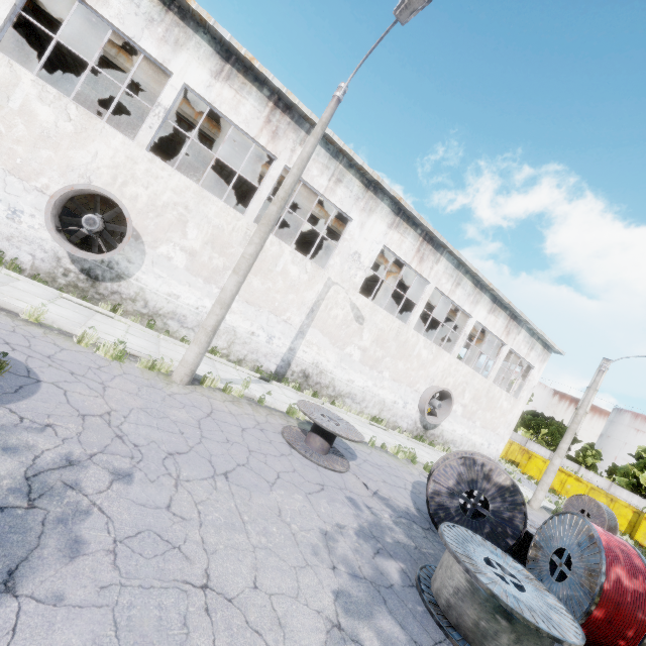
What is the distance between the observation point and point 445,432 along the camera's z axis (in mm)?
20125

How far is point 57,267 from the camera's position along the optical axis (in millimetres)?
10281

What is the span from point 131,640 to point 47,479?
6.38ft

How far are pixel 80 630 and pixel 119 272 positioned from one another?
10823 mm

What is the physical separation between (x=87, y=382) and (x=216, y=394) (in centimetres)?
338

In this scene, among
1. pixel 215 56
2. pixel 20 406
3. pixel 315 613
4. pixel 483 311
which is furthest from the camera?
pixel 483 311

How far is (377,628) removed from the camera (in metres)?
3.89

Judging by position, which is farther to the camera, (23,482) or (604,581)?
(604,581)

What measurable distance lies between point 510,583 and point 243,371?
10.2m

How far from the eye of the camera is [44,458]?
374cm

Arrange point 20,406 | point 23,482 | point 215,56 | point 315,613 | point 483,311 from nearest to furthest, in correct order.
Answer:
point 23,482
point 315,613
point 20,406
point 215,56
point 483,311

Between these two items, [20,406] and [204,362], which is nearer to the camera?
[20,406]

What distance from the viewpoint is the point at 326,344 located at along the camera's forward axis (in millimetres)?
15148

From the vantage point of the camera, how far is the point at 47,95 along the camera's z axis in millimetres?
9406

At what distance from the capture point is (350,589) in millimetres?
4285

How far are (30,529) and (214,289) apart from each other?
10.2m

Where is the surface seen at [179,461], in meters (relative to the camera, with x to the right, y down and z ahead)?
(-2.24, 2.16, 5.02)

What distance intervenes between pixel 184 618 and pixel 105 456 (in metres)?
2.34

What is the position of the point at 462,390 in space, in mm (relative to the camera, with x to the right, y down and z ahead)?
(8670, 4163, 20031)

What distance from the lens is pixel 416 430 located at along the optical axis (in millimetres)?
18938

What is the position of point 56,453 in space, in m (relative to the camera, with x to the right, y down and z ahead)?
(-3.22, 1.58, 3.90)

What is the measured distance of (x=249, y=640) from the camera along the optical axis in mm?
2973
